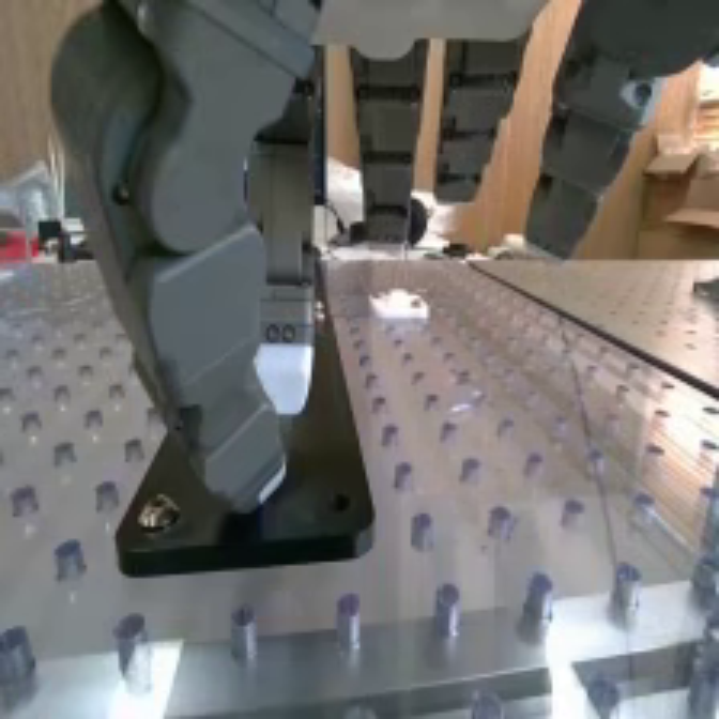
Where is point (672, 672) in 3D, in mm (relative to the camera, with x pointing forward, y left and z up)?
(93, -65, -50)

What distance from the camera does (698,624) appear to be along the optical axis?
103 millimetres

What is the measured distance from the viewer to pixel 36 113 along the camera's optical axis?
2414 mm

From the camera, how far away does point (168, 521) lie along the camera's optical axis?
0.120 meters

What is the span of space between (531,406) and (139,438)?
0.167 meters

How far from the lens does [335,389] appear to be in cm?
19.2

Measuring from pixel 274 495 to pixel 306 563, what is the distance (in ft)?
0.066

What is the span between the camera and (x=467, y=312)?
0.337 m

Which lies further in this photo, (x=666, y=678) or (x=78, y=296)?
(x=78, y=296)

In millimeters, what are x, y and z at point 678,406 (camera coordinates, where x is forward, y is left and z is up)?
(202, -146, -17)

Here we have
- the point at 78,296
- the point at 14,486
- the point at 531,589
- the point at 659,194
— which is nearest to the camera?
the point at 531,589

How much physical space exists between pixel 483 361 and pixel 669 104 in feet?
11.693

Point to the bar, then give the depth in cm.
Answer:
(341,467), 14.3 cm

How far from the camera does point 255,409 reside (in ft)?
0.300

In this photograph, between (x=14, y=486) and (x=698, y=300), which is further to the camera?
(x=698, y=300)

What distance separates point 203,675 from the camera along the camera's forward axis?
91 millimetres

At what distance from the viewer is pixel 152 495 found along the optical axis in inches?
5.04

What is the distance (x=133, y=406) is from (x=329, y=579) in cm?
12.8
